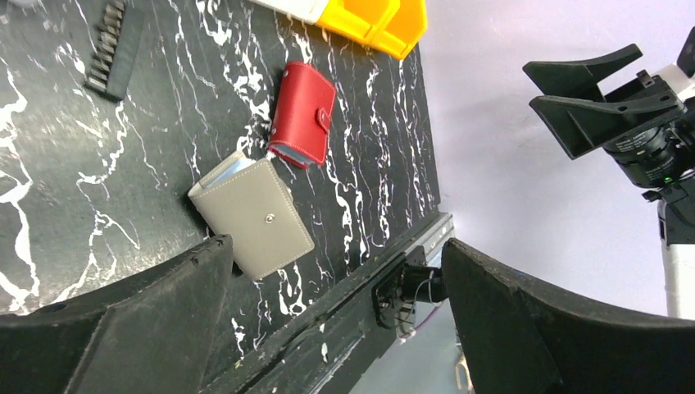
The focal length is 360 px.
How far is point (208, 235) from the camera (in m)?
0.329
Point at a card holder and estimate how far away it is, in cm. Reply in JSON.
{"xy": [239, 196], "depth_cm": 31.2}
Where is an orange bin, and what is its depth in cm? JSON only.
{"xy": [384, 24], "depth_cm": 50.8}
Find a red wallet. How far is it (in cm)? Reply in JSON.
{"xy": [297, 143], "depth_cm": 38.4}
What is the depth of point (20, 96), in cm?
22.3
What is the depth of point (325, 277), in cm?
47.0
